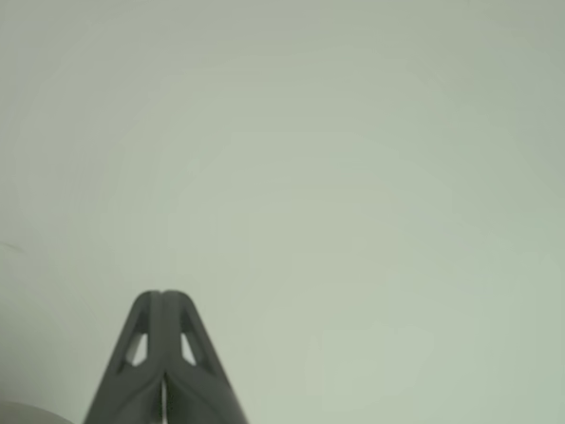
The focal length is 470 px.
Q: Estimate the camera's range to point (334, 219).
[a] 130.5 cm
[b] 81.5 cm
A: b
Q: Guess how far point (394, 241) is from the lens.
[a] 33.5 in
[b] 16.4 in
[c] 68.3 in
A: a
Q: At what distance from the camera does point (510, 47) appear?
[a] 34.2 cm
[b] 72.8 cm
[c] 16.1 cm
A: b
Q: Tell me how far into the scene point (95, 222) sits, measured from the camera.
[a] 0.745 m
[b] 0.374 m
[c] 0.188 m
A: a
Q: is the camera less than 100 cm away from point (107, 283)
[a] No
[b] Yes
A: b
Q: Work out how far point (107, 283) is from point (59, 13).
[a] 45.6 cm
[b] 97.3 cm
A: a
